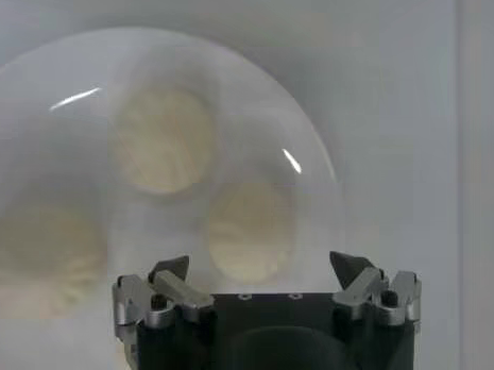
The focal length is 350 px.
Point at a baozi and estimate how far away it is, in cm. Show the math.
Position in the image: (249, 231)
Edges: (251, 180), (251, 283)
Apparent size = 283 - 180 = 103 px
Physical size ≈ 8.8 cm
Distance = focal length * physical size / apparent size = 350 * 8.8 / 103 = 29.9 cm
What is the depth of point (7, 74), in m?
0.23
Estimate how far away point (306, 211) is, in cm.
31.0
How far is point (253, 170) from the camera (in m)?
0.30
